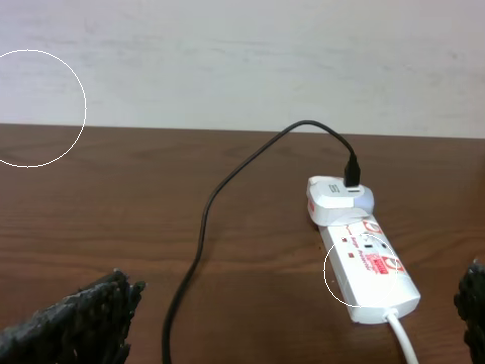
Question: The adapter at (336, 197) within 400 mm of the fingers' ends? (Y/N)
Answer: Y

